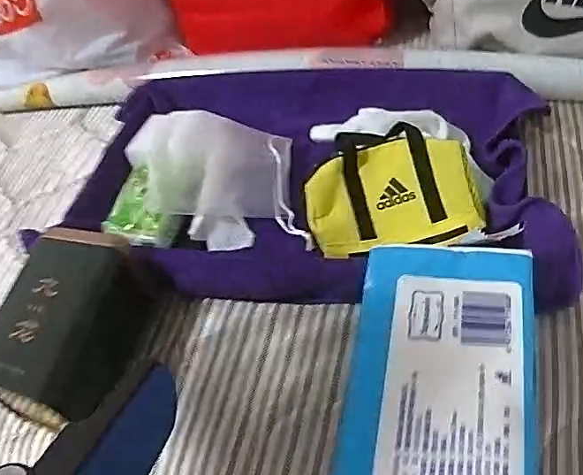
(1) depth of point (428, 144)
(Unit: metres) Number only.
Solution: 0.333
(2) The blue tissue pack at (442, 400) and the green tissue pack at (141, 214): distance (metres)? Number only.
Solution: 0.248
(3) please estimate depth for the green tissue pack at (141, 214)
(Unit: metres) Number only.
Solution: 0.382
(4) camera to point (450, 196) distance pls
(Unit: metres) Number only.
Solution: 0.325
(5) Need depth of the blue tissue pack at (442, 400) from the camera. (Unit: metres) Number only.
Solution: 0.229
(6) What's the straight distance from the purple cloth at (243, 267) over to the dark green box at (57, 333) (metres)? Number only.
Solution: 0.121
(7) Where along the depth axis is the dark green box at (57, 333), counting from the camera (metres)? Number only.
Solution: 0.294
(8) Which one is closer to the lens, point (105, 135) or point (420, 168), in this image?
Solution: point (420, 168)
